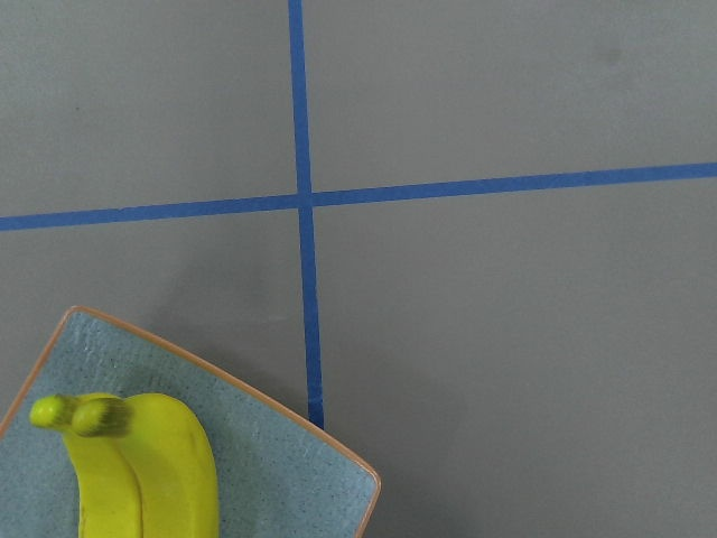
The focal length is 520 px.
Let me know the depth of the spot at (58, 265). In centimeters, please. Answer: The camera is 37.2 centimeters from the spot at (58, 265).
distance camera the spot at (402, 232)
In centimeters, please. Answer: The spot at (402, 232) sits about 36.1 centimeters away.
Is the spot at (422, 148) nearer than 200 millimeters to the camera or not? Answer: No
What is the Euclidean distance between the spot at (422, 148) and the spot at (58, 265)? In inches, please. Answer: That's roughly 10.7 inches.
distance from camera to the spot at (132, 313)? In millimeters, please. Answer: It's 365 millimeters away.
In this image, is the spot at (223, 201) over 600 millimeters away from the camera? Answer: No
